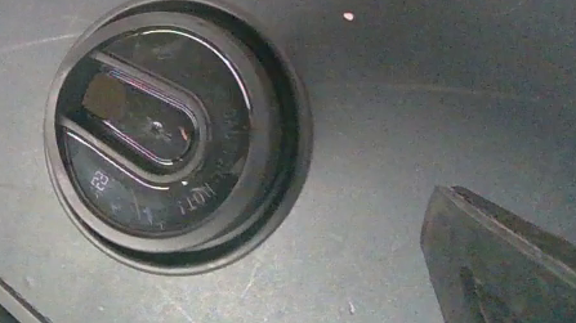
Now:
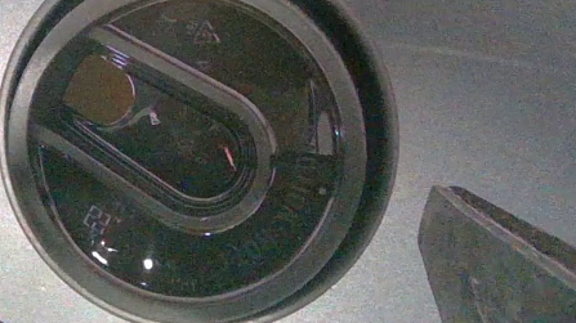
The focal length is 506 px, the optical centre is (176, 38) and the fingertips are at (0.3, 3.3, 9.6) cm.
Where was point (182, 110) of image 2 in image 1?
[155, 104]
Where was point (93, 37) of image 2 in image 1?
[97, 59]
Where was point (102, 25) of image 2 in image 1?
[101, 50]
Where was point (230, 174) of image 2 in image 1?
[185, 146]
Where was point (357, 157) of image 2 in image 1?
[263, 127]
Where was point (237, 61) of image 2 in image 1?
[186, 69]
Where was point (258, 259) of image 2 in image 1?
[204, 203]
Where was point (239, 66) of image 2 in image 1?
[187, 72]
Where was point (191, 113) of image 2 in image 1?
[160, 106]
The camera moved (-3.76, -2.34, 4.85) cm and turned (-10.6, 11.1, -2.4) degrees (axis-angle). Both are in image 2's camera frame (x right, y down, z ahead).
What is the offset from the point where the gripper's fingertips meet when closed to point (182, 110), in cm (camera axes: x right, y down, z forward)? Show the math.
In image 1: (155, 104)
Lens distortion: small
Without the rotation = (155, 104) rotated by (10.6, -11.1, 2.4) degrees = (54, 7)
Disparity in x = 54 − 182 = -128 px
Pixels from centre = 54 − 176 = -122 px
Depth = (focal length × move right − pixels from centre × move ahead) / disparity = (506 × (-3.76) − (-122) × 4.85) / (-128) = (-1902.56 − (-591.7)) / (-128) = -1310.86 / (-128) = 10.2 cm
Right of the camera = (x − centre x) × depth / focal length = (182 − 176) × 10.2 / 506 = 0.1 cm
Down from the camera = (y − centre y) × depth / focal length = (110 − 38) × 10.2 / 506 = 1.5 cm
From the fingertips = (right, down, depth) − fingertips = (0.1, 1.5, 10.2) − (0.3, 3.3, 9.6) = (-0.2, -1.8, 0.6) cm
Would closing now pinch that exact spot? maybe
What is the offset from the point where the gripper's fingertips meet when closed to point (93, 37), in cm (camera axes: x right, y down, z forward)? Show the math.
In image 1: (97, 59)
Lens distortion: small
Without the rotation = (97, 59) rotated by (10.6, -11.1, 2.4) degrees = (-8, -42)
Disparity in x = -8 − 93 = -101 px
Pixels from centre = -8 − 176 = -184 px
Depth = (focal length × move right − pixels from centre × move ahead) / disparity = (506 × (-3.76) − (-184) × 4.85) / (-101) = (-1902.56 − (-892.4)) / (-101) = -1010.16 / (-101) = 10.0 cm
Right of the camera = (x − centre x) × depth / focal length = (93 − 176) × 10.0 / 506 = -1.6 cm
Down from the camera = (y − centre y) × depth / focal length = (37 − 38) × 10.0 / 506 = 0.0 cm
From the fingertips = (right, down, depth) − fingertips = (-1.6, 0.0, 10.0) − (0.3, 3.3, 9.6) = (-1.9, -3.3, 0.4) cm
Would closing now pinch that exact spot? no
